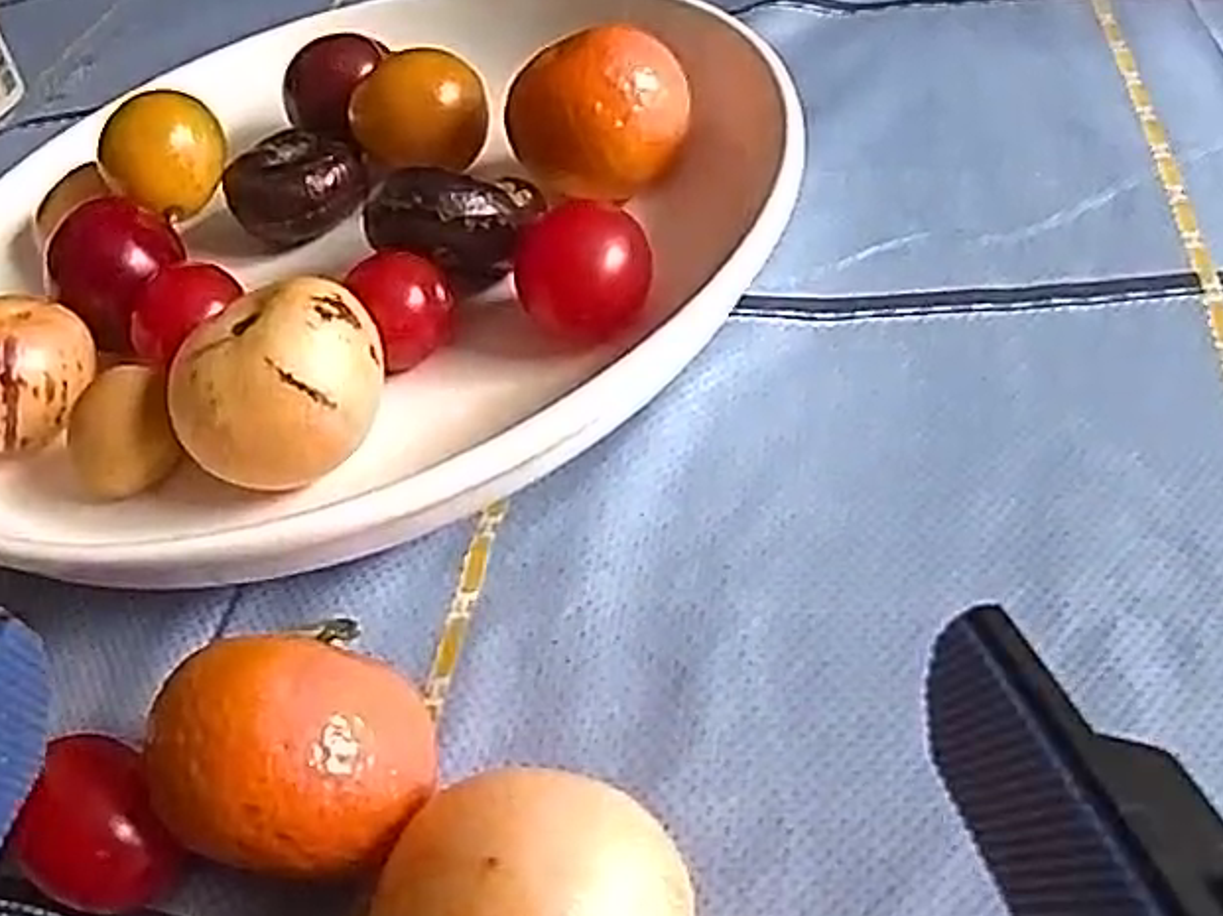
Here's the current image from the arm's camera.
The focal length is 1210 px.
Which way would a fan aimed from the red tomato at (583, 261) at the paler orange fruit at (288, 759) push the air, right or left as seen by the camera? Answer: left
Splitting the picture with one vertical line so the red tomato at (583, 261) and the paler orange fruit at (288, 759) land on different sides, which side gets the red tomato at (583, 261): left or right? Answer: right
With two side-by-side cameras at this spot, which would have the bigger pixel offset between views: the red tomato at (583, 261) or the paler orange fruit at (288, 759)? Answer: the paler orange fruit
If the two objects were actually the same size, which would look smaller in the image, the paler orange fruit at (288, 759) or the red tomato at (583, 261)? Answer: the red tomato
